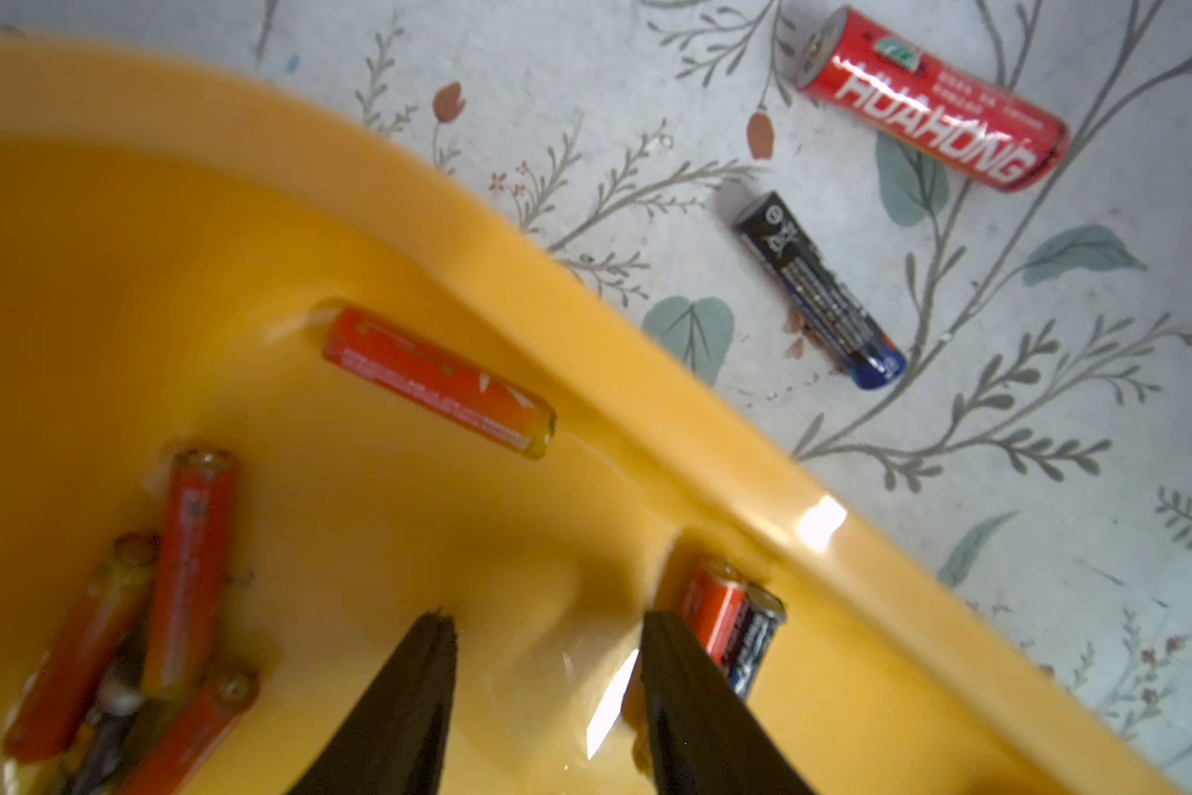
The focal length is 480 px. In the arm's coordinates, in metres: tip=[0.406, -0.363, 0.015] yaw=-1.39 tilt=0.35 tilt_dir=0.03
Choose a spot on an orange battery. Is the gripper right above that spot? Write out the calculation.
Orange battery: at (375, 349)
Spot straight below the gripper: (561, 627)
Error right in the image ≈ -0.033 m
Error up in the image ≈ 0.054 m
Image right, in the arm's axes = (cos(yaw), sin(yaw)) = (cos(-1.39), sin(-1.39)) = (0.180, -0.984)
Image up, in the arm's axes = (-sin(yaw), cos(yaw)) = (0.984, 0.180)
Move = error right * image right + error up * image up = -0.033 * (0.180, -0.984) + 0.054 * (0.984, 0.180) = (0.047, 0.042) m
Target = tip + move = (0.406, -0.363) + (0.047, 0.042) = (0.453, -0.321) m
Length of the move = sqrt(0.047^2 + 0.042^2) = 0.063 m
Lined up (within 0.02 m)? 0.063 >= 0.02, so no
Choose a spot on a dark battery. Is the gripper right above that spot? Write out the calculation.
Dark battery: at (769, 229)
Spot straight below the gripper: (561, 627)
Error right in the image ≈ 0.039 m
Error up in the image ≈ 0.073 m
Image right, in the arm's axes = (cos(yaw), sin(yaw)) = (cos(-1.39), sin(-1.39)) = (0.180, -0.984)
Image up, in the arm's axes = (-sin(yaw), cos(yaw)) = (0.984, 0.180)
Move = error right * image right + error up * image up = 0.039 * (0.180, -0.984) + 0.073 * (0.984, 0.180) = (0.079, -0.025) m
Target = tip + move = (0.406, -0.363) + (0.079, -0.025) = (0.485, -0.388) m
Length of the move = sqrt(0.079^2 + (-0.025)^2) = 0.083 m
Lined up (within 0.02 m)? 0.083 >= 0.02, so no
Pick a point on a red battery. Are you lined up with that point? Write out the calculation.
Red battery: at (865, 70)
Spot straight below the gripper: (561, 627)
Error right in the image ≈ 0.054 m
Error up in the image ≈ 0.099 m
Image right, in the arm's axes = (cos(yaw), sin(yaw)) = (cos(-1.39), sin(-1.39)) = (0.180, -0.984)
Image up, in the arm's axes = (-sin(yaw), cos(yaw)) = (0.984, 0.180)
Move = error right * image right + error up * image up = 0.054 * (0.180, -0.984) + 0.099 * (0.984, 0.180) = (0.107, -0.035) m
Target = tip + move = (0.406, -0.363) + (0.107, -0.035) = (0.513, -0.398) m
Length of the move = sqrt(0.107^2 + (-0.035)^2) = 0.113 m
Lined up (within 0.02 m)? 0.113 >= 0.02, so no
